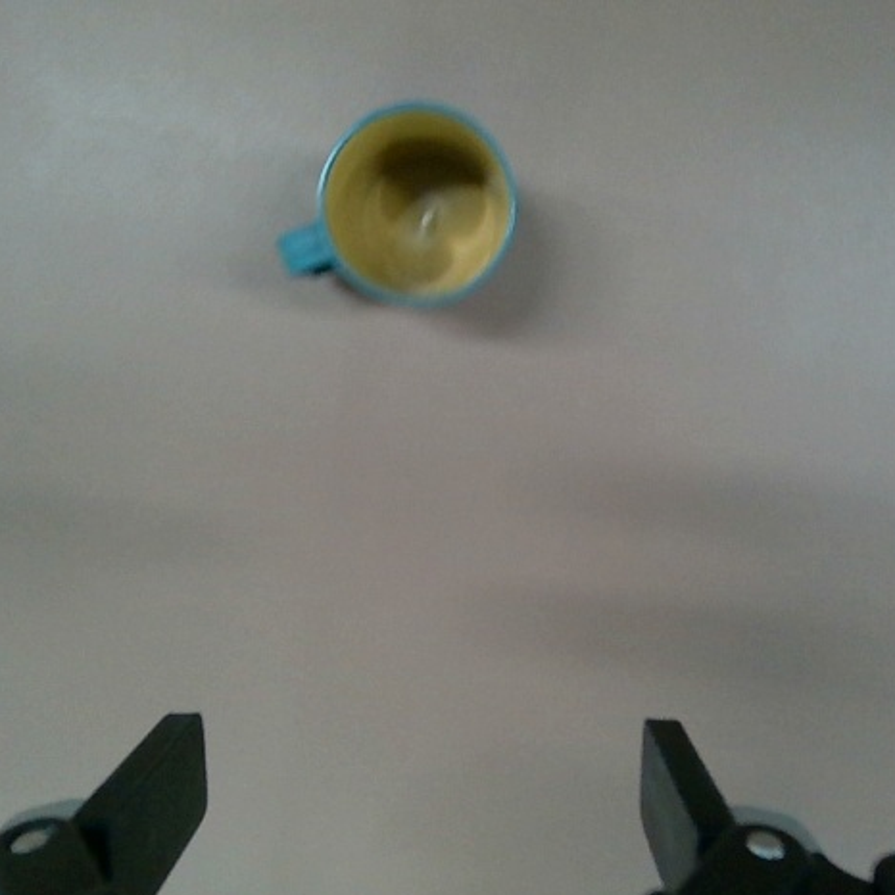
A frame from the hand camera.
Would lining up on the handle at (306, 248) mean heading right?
no

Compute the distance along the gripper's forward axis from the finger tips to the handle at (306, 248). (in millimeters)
187 millimeters from the fingertips.

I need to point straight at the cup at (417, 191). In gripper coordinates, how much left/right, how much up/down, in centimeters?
Shift 2.0 centimeters left and 17.8 centimeters up.

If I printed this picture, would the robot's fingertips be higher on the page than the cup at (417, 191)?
No.

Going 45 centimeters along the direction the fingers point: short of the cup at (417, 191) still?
no

